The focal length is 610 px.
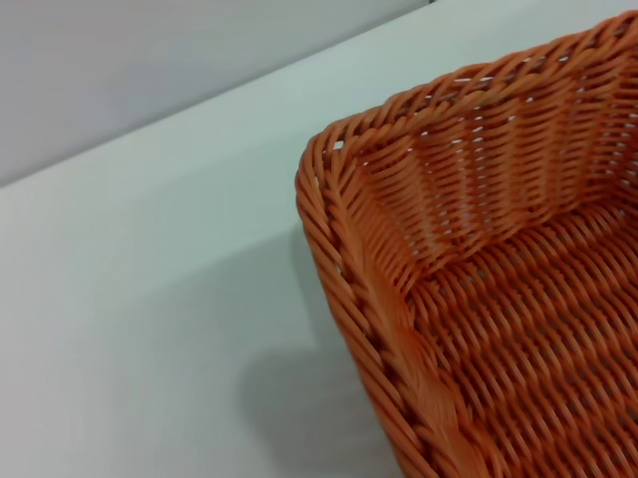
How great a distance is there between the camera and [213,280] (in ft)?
1.086

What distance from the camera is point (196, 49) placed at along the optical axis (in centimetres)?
38.9

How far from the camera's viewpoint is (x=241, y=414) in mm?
289

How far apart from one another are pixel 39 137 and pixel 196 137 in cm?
9.7

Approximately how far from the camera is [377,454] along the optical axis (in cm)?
27.1

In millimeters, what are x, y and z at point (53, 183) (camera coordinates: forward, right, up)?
(387, -164, 37)

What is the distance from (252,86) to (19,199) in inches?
6.50

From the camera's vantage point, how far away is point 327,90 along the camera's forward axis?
0.393 metres

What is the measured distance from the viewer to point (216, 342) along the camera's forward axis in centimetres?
31.1

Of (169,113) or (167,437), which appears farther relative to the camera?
(169,113)

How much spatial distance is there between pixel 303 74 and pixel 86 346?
0.219 m

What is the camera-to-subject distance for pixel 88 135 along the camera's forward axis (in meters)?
0.400

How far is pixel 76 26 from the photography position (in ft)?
1.113

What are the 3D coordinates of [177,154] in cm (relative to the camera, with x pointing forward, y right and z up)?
(38.5, -8.5, 5.5)

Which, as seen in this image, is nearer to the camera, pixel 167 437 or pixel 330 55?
pixel 167 437

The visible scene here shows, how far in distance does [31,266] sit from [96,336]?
0.221 ft

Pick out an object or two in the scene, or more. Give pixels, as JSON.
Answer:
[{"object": "orange basket", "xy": [478, 289]}]
